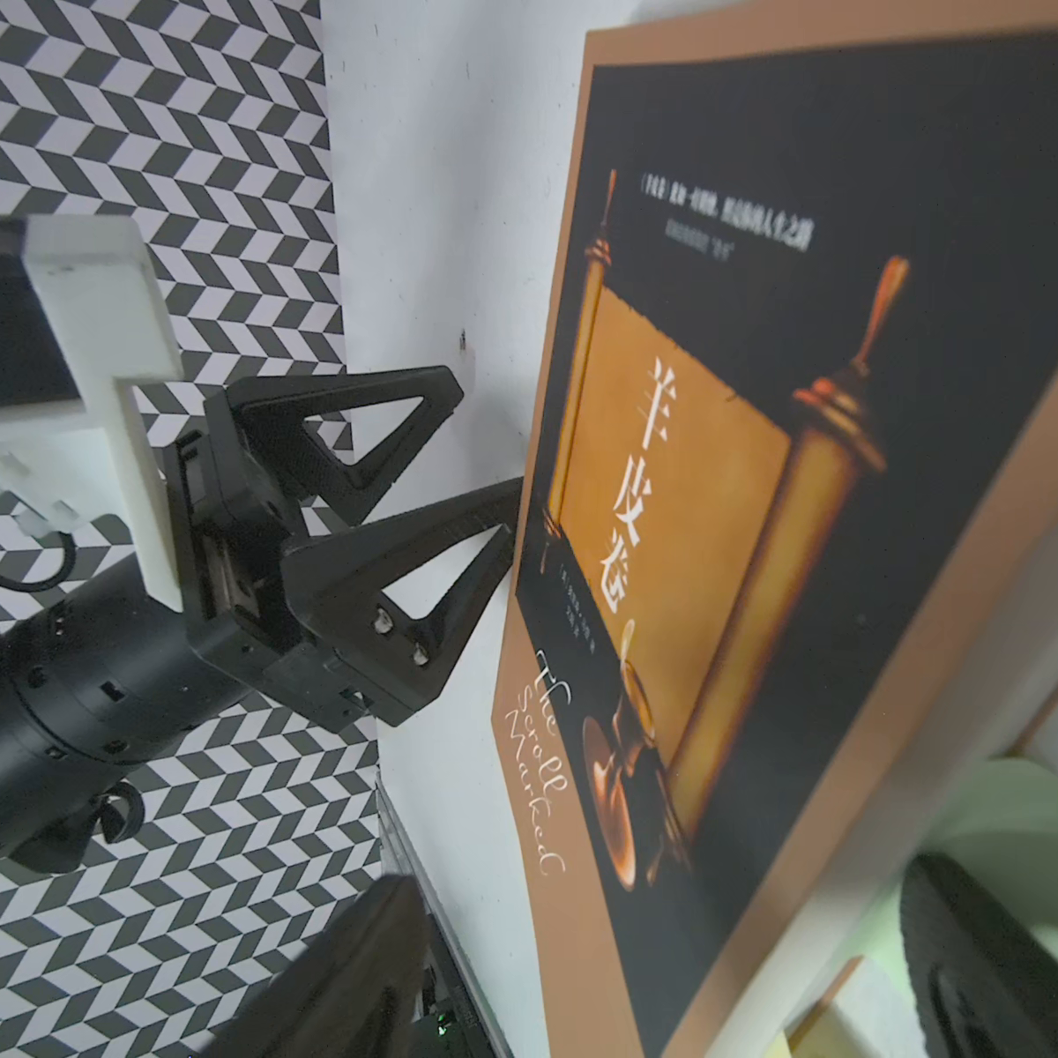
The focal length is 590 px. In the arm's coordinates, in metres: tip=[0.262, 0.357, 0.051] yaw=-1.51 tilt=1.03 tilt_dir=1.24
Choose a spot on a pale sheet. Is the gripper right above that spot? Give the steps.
Pale sheet: at (1032, 823)
Spot straight below the gripper: (601, 880)
Error right in the image ~ 0.042 m
Error up in the image ~ 0.018 m
Image right, in the arm's axes = (cos(yaw), sin(yaw)) = (cos(-1.51), sin(-1.51)) = (0.061, -0.998)
Image up, in the arm's axes = (-sin(yaw), cos(yaw)) = (0.998, 0.061)
Move = error right * image right + error up * image up = 0.042 * (0.061, -0.998) + 0.018 * (0.998, 0.061) = (0.021, -0.041) m
Target = tip + move = (0.262, 0.357) + (0.021, -0.041) = (0.283, 0.316) m
Length of the move = sqrt(0.021**2 + (-0.041)**2) = 0.046 m
Lined up (within 0.02 m)? 0.046 >= 0.02, so no
